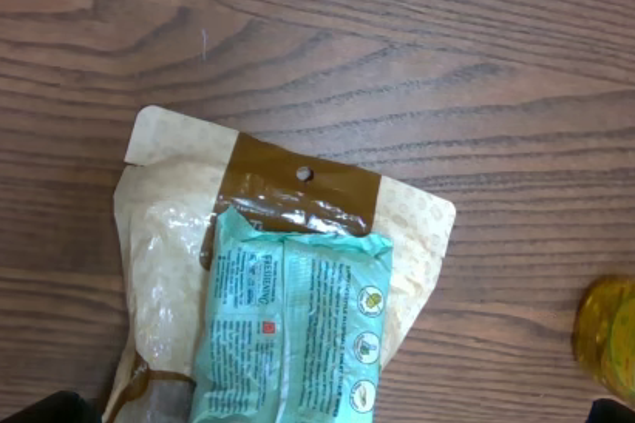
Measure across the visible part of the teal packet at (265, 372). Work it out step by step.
True size ≈ 7.3 cm
Edges: (194, 364), (375, 385)
Size in the image = √((375 - 194)² + (385 - 364)²) = 182 px
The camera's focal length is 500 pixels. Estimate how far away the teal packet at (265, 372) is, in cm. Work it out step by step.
Distance = focal length · true size / size in the image = 500 · 7.3 / 182 = 20.1 cm
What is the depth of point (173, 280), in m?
0.206
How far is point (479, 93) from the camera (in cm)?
24.5
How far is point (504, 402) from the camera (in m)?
0.272
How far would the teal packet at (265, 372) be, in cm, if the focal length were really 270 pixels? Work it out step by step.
Distance = focal length · true size / size in the image = 270 · 7.3 / 182 = 10.8 cm
